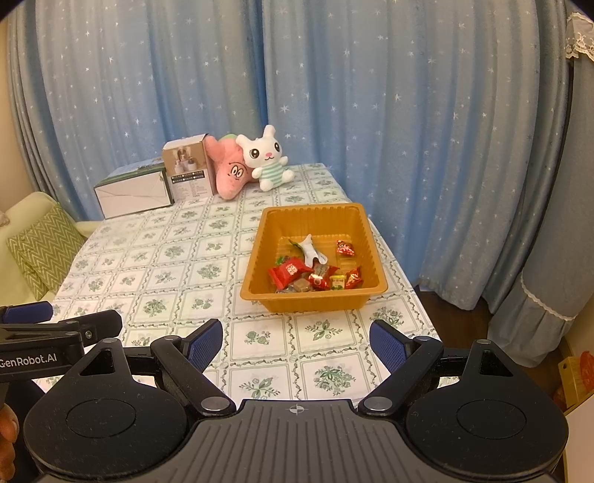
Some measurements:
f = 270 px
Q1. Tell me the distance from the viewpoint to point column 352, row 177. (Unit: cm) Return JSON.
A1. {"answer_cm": 105.7}

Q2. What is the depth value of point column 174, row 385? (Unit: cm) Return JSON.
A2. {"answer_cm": 6.6}

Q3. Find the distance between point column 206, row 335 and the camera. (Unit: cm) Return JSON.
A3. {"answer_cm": 10.7}

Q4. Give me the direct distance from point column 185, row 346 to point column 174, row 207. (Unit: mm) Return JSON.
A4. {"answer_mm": 802}

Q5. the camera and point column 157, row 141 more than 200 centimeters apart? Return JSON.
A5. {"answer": false}

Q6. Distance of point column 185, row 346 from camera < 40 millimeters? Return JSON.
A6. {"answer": false}

